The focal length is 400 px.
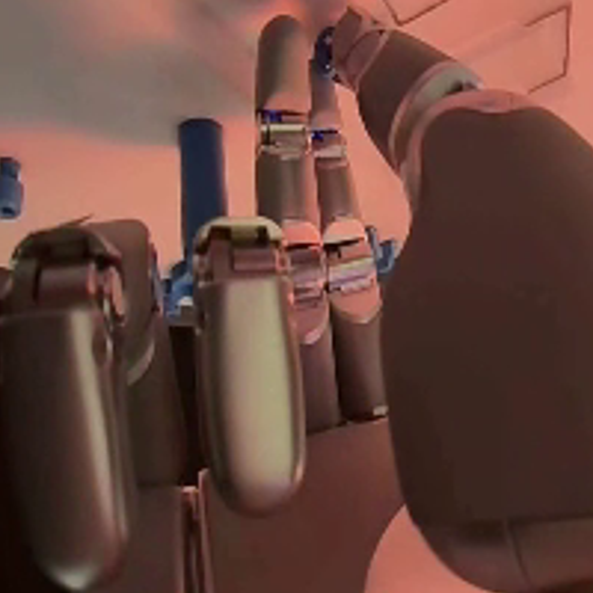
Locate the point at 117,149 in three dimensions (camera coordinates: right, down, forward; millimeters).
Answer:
(-67, -39, 137)

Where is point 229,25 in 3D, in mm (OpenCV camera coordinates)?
(-22, -60, 103)

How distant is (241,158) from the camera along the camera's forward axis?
159 mm

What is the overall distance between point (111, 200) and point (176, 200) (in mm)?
29

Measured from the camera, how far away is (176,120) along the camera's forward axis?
0.131 m

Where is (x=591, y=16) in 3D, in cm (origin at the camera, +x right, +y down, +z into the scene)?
(11.8, -8.9, 11.3)

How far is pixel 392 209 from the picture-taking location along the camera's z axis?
9.80 inches

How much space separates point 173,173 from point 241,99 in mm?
44

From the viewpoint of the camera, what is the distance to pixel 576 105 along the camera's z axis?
17.0cm

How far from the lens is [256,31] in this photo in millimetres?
106

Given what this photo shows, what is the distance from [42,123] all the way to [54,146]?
11 millimetres

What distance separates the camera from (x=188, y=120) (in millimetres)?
131

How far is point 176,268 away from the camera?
0.262 metres

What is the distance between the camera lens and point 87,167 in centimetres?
14.3

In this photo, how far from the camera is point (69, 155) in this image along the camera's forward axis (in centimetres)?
13.4
